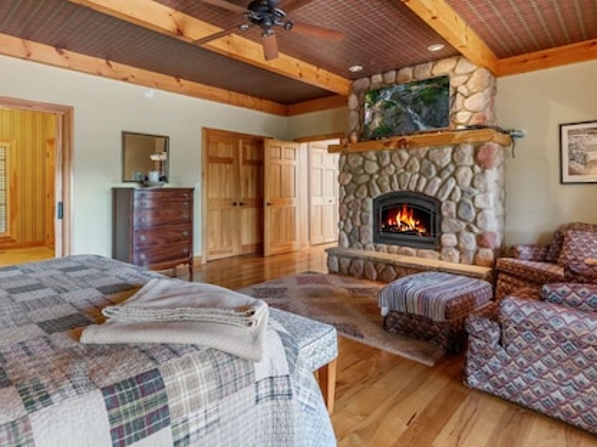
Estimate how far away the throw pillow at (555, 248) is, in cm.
394.5
